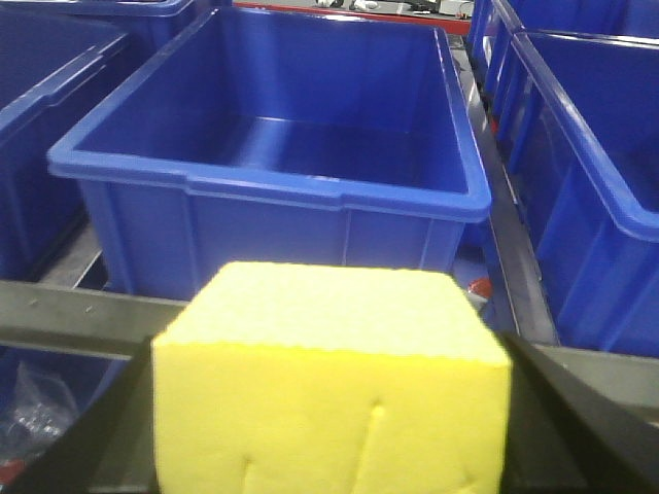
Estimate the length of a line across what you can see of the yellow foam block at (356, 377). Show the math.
Real size ≈ 5.4 cm
Opposite edges: (153, 377), (510, 377)
Size in pixels = 510 - 153 = 357 px
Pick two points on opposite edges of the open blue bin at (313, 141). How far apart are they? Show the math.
Real size ≈ 39.2 cm
Opposite edges: (48, 168), (470, 126)
Size in pixels = sqrt((470 - 48)^2 + (168 - 126)^2) = 424 px
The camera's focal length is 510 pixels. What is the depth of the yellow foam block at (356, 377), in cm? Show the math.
Depth = focal length * real size / size in pixels = 510 * 5.4 / 357 = 7.7 cm
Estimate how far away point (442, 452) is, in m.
0.082
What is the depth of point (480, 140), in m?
0.772
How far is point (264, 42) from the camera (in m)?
0.814
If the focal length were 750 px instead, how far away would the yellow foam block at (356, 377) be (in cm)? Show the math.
Depth = focal length * real size / size in pixels = 750 * 5.4 / 357 = 11.3 cm
